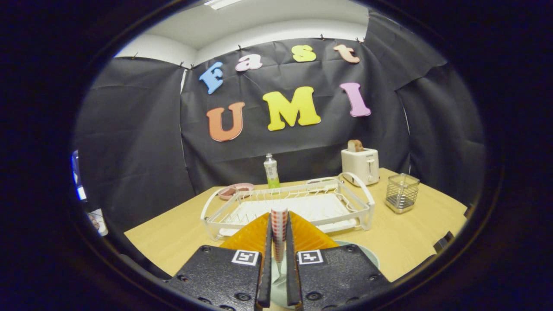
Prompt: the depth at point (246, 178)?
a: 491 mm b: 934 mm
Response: b

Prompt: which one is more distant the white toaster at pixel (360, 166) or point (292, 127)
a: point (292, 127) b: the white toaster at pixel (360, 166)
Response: a

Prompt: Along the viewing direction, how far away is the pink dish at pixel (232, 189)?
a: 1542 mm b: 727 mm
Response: b

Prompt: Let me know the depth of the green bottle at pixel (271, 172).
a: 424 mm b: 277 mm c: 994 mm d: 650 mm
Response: d

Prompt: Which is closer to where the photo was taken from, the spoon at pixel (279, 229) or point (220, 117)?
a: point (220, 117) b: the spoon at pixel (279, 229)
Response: b

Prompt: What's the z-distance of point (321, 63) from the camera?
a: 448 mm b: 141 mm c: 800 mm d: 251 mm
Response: c

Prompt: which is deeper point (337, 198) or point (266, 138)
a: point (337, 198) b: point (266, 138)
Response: b

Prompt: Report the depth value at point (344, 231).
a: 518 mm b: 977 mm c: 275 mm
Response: c

